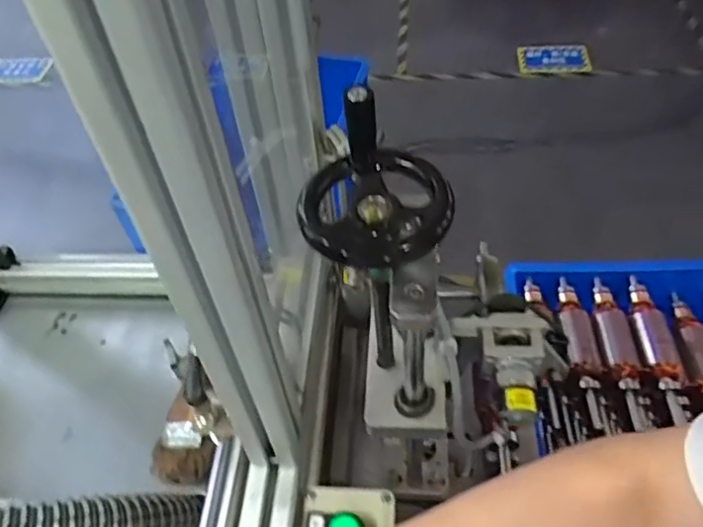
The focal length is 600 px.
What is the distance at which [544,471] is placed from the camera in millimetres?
378

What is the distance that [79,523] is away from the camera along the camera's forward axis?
1.525 ft

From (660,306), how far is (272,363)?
0.661 metres

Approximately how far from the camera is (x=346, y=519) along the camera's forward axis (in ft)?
1.448

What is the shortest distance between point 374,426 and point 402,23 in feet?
6.209

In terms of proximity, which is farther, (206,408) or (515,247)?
(515,247)

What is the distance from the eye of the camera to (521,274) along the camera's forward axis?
0.845 m

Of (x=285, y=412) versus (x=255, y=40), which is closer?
(x=285, y=412)

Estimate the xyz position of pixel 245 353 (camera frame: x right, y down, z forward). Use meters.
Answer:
(-0.061, 0.052, 0.348)

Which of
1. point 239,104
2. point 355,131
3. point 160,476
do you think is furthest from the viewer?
point 160,476

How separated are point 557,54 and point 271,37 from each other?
2.091 meters

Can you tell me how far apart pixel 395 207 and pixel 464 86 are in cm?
229.9

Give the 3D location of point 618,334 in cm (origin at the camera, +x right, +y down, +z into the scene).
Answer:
(33.5, 8.9, 75.5)

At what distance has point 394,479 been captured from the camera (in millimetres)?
623

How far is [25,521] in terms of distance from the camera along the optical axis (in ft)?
1.478

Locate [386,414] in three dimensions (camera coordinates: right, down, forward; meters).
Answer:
(0.028, 0.122, 0.486)

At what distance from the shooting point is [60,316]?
2.483 ft

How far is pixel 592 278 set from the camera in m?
0.820

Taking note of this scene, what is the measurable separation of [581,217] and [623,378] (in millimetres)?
1436

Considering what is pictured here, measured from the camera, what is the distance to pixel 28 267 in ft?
2.524

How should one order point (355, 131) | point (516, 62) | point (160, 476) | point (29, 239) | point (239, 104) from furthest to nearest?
point (516, 62) > point (29, 239) > point (160, 476) > point (239, 104) > point (355, 131)

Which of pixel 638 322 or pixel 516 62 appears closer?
pixel 638 322

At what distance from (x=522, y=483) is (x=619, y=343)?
0.432 metres
